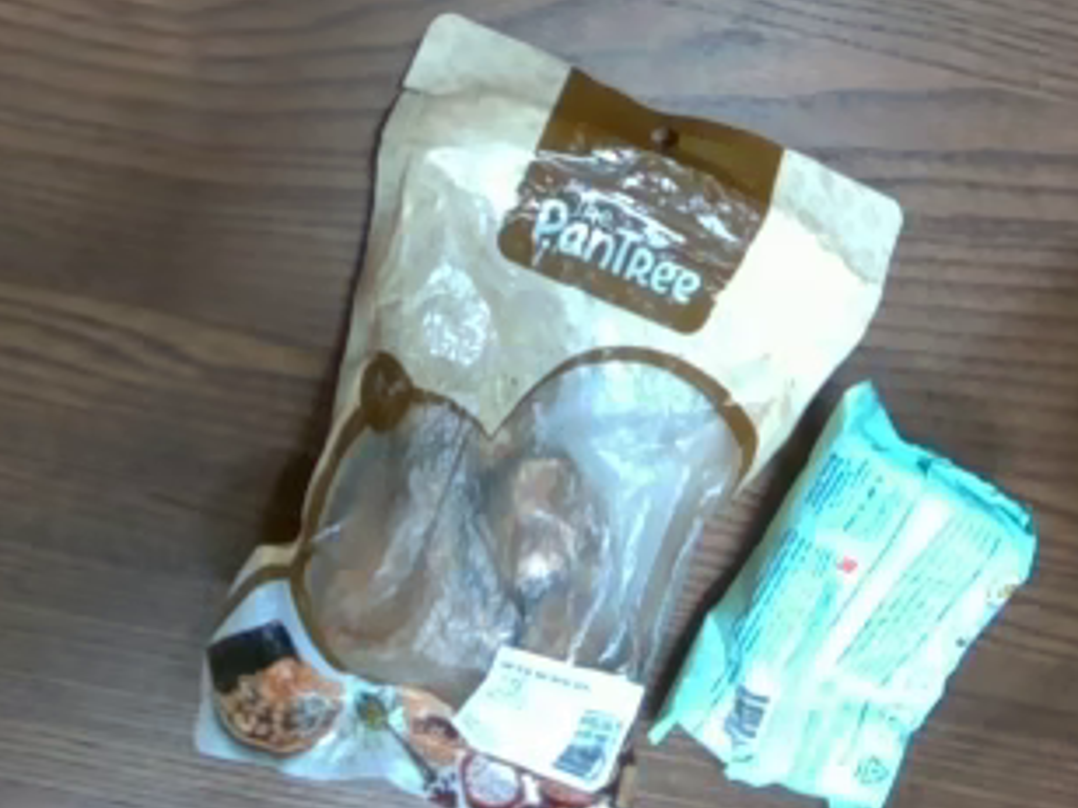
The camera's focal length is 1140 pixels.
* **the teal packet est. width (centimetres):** 7.3
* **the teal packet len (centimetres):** 11.8
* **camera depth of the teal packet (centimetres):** 34.1
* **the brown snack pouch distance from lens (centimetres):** 33.5
